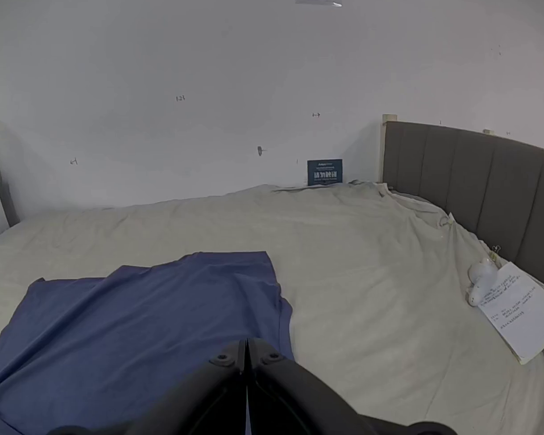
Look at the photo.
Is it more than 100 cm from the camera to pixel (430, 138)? Nope
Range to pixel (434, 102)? 114.0 cm
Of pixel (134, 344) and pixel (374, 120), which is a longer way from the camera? Pixel (374, 120)
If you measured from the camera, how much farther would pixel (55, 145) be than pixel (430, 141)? 25.2 cm
